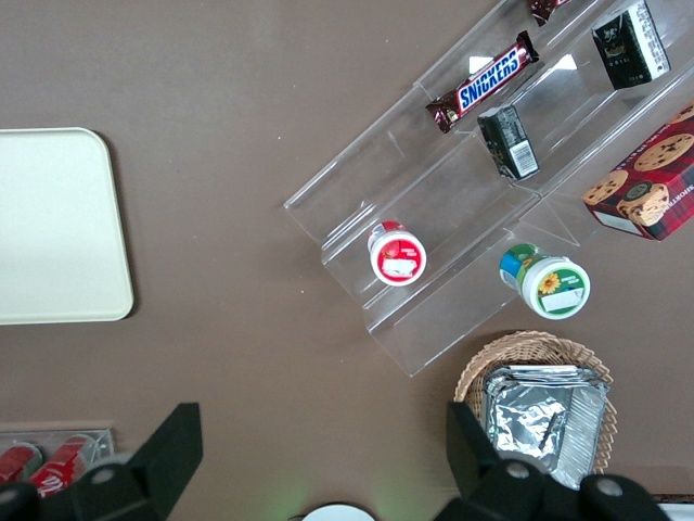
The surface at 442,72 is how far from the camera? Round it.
Its depth is about 53 cm.

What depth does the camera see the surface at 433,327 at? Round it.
Roughly 55 cm from the viewpoint.

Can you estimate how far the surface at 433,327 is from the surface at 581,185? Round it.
Best guess: 27 cm.

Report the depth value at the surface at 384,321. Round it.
Approximately 61 cm.

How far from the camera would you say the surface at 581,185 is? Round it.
About 57 cm.

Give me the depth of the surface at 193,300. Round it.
Roughly 60 cm from the viewpoint.

